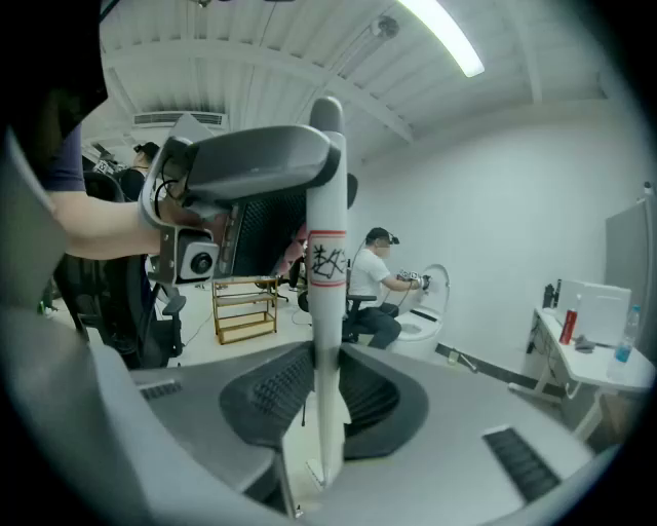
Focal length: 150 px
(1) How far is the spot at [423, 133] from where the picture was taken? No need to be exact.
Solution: 157 centimetres
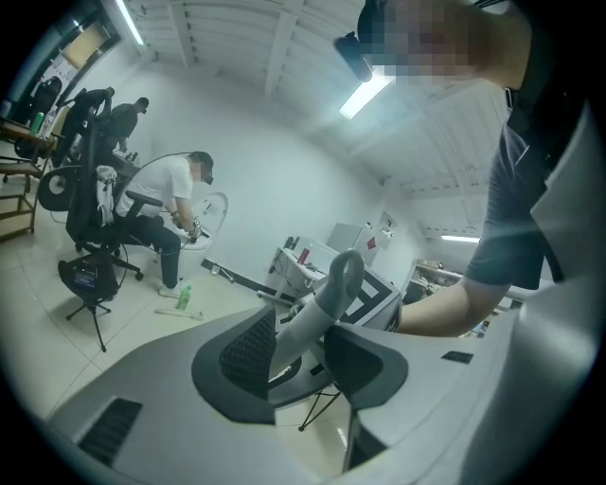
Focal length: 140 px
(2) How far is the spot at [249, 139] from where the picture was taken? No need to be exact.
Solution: 175 centimetres
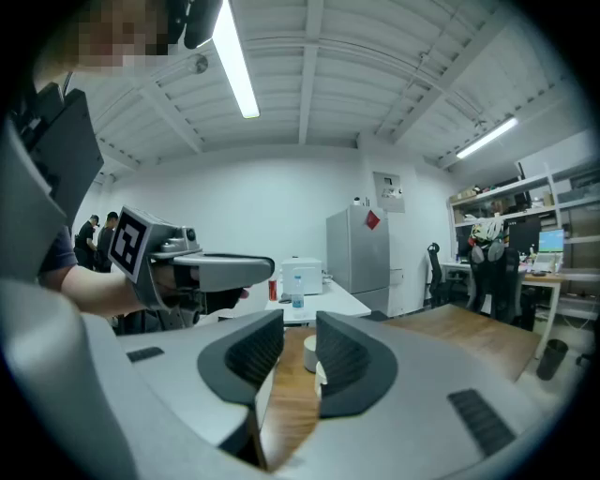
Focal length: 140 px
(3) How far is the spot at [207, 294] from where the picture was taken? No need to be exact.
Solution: 17 centimetres
